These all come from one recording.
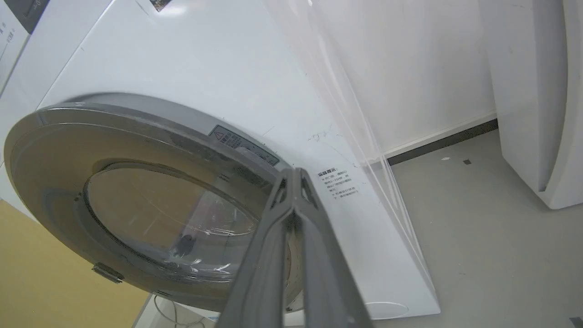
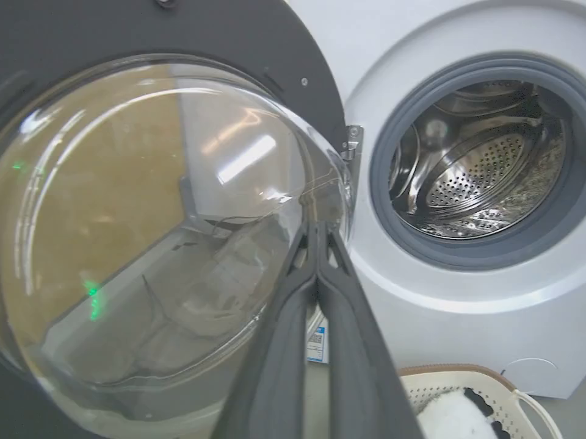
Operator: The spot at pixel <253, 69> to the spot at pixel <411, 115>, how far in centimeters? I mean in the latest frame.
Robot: Close to 25 centimetres.
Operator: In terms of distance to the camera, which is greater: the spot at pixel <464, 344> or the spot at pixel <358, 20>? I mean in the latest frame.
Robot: That's the spot at pixel <464, 344>.
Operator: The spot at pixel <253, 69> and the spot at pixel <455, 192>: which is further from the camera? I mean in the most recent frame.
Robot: Probably the spot at pixel <455, 192>.
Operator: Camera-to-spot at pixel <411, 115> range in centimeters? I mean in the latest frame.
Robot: 40 centimetres or so.
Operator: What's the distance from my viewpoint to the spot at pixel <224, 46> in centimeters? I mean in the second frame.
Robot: Looks like 24 centimetres.
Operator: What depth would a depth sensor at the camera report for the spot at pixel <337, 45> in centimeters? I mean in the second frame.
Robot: I'd estimate 38 centimetres.
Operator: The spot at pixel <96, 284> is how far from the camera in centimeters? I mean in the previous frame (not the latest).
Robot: That's 87 centimetres.
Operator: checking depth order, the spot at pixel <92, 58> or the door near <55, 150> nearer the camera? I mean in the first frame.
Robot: the spot at pixel <92, 58>
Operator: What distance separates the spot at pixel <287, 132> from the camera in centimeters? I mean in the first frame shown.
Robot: 21 centimetres or so.
